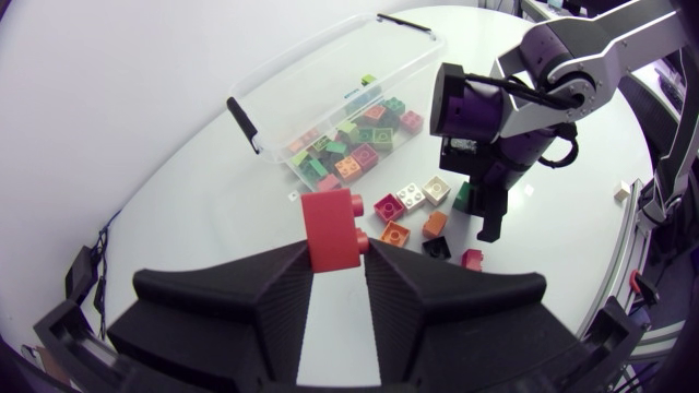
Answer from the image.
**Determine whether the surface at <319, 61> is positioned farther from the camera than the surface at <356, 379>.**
Yes.

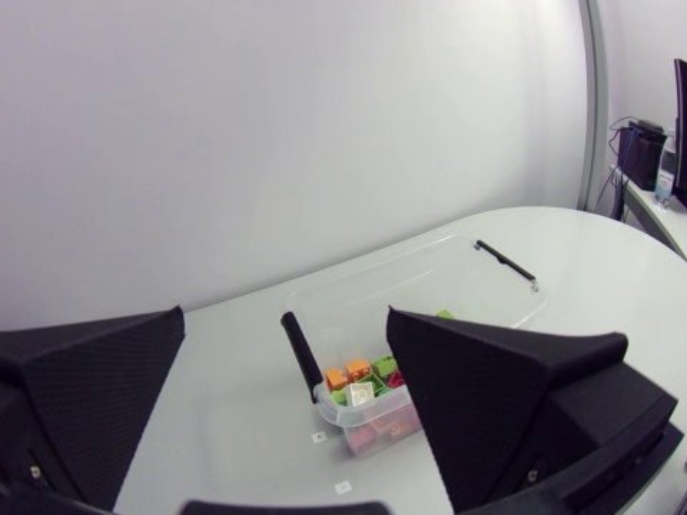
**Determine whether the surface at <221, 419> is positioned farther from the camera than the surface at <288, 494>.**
Yes.

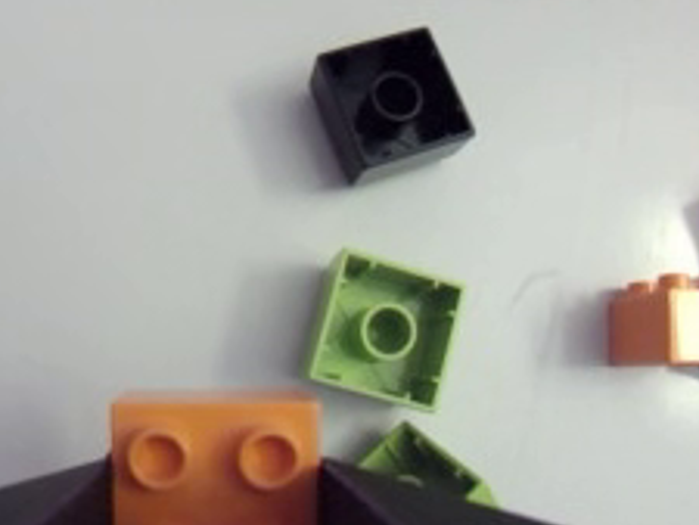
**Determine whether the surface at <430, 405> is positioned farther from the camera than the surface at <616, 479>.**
No.

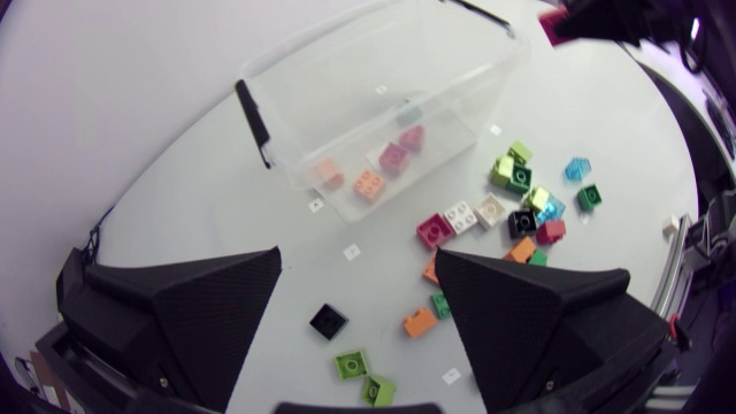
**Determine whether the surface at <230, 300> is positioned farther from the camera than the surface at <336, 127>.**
No.

